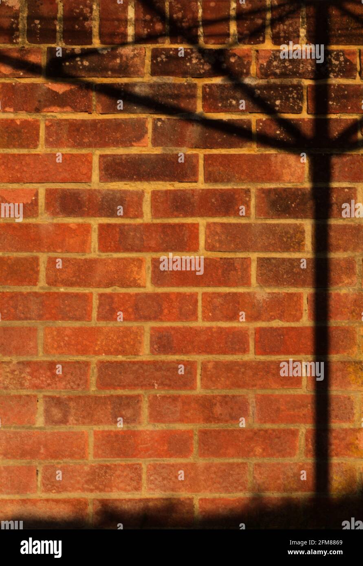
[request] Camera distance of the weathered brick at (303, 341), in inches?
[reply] Approx. 54.2 inches
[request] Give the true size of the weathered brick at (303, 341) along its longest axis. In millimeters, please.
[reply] Approx. 215 millimeters
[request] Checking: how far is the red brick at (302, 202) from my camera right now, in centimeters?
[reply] Approx. 138.2 centimeters
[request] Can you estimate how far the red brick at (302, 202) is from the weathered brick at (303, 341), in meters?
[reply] Approx. 0.299 meters
